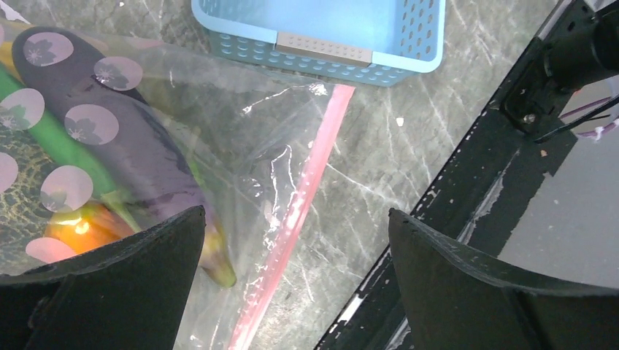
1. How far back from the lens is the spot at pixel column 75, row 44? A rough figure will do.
approximately 0.19m
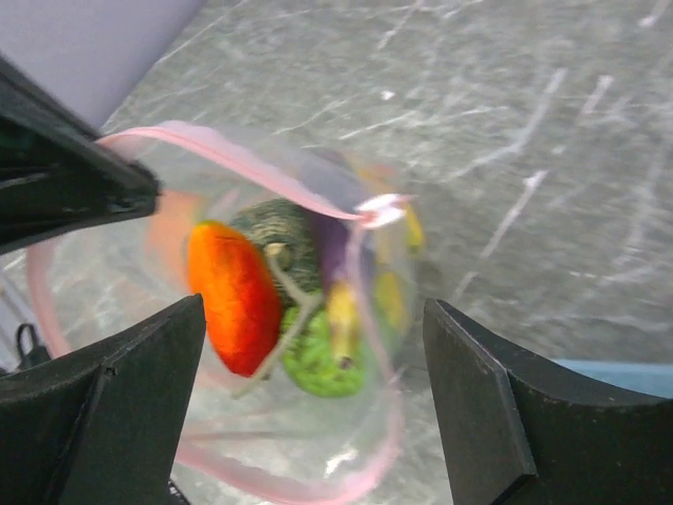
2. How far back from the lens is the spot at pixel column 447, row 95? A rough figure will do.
approximately 0.47m
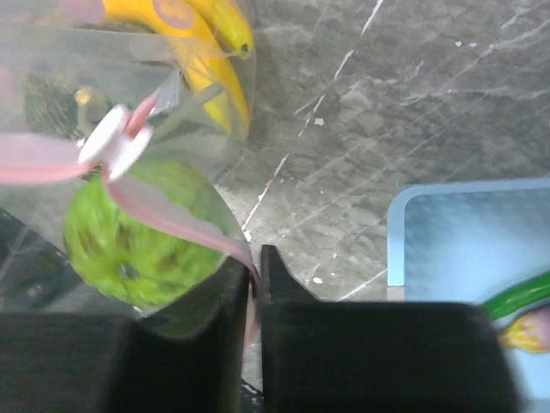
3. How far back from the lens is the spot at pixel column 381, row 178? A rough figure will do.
approximately 0.32m
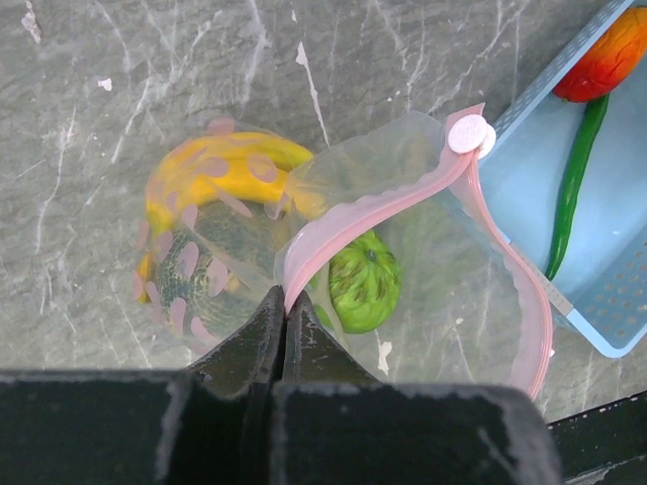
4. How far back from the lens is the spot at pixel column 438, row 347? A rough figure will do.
approximately 0.44m
